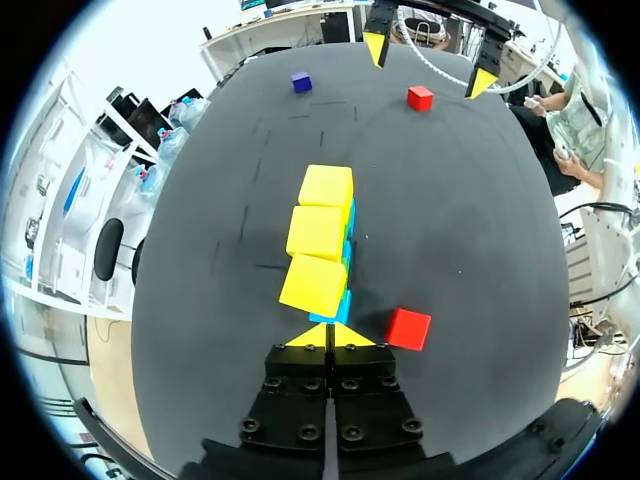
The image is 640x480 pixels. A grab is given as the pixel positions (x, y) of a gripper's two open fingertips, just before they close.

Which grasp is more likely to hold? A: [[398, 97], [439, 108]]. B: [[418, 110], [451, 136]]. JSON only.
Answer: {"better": "A", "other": "finger_hits_object"}

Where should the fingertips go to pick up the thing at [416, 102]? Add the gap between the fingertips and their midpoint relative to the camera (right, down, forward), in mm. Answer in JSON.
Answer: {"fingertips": [[405, 92], [433, 114]], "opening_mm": 69, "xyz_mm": [143, -226, 258]}

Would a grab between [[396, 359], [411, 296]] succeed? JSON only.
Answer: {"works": true}

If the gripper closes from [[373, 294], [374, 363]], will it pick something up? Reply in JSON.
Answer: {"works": false, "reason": "slips"}

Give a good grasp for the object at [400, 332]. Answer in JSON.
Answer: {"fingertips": [[377, 321], [430, 334]]}

